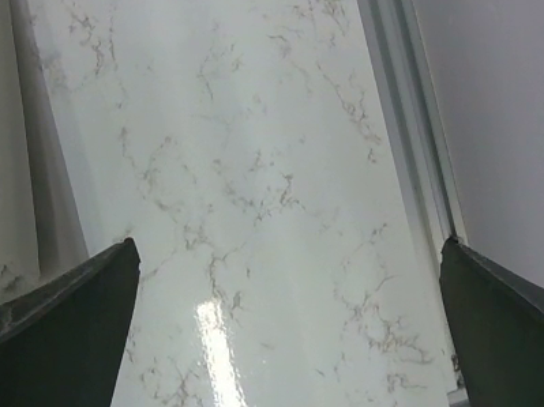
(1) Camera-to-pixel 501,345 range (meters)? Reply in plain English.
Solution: Along the camera's viewing axis, pixel 501,345 is 0.105 metres out.
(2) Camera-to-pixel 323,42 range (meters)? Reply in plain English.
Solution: Along the camera's viewing axis, pixel 323,42 is 0.419 metres out.
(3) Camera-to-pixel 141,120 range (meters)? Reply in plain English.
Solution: Along the camera's viewing axis, pixel 141,120 is 0.389 metres out.
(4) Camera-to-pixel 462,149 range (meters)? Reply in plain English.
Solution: Along the camera's viewing axis, pixel 462,149 is 0.433 metres out.
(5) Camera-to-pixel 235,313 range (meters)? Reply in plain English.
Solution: Along the camera's viewing axis, pixel 235,313 is 0.394 metres out.
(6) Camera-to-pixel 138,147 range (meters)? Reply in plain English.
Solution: Along the camera's viewing axis, pixel 138,147 is 0.388 metres out.
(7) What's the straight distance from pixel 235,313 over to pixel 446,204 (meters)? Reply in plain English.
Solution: The straight-line distance between pixel 235,313 and pixel 446,204 is 0.195 metres.
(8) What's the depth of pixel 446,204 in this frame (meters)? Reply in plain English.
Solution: The range from the camera to pixel 446,204 is 0.440 metres.
